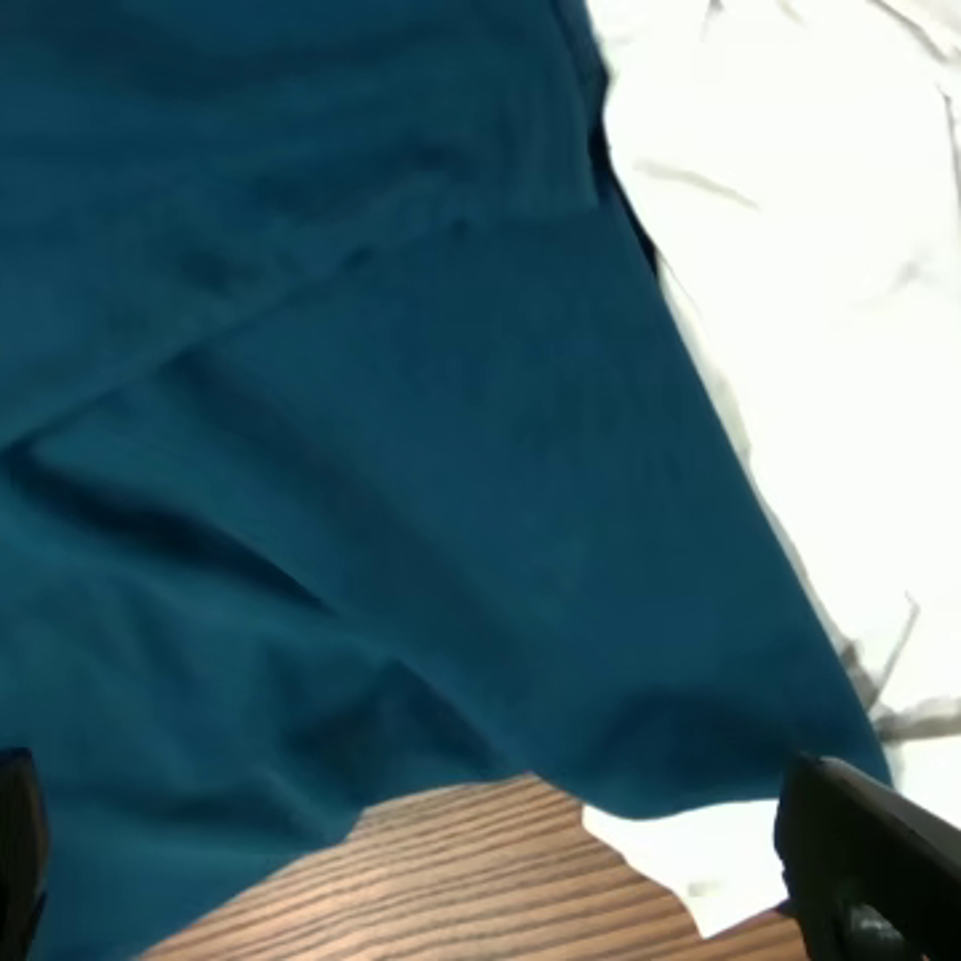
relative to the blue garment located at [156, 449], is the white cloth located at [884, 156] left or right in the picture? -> Right
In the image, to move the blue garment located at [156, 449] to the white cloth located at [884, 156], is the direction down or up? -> Up
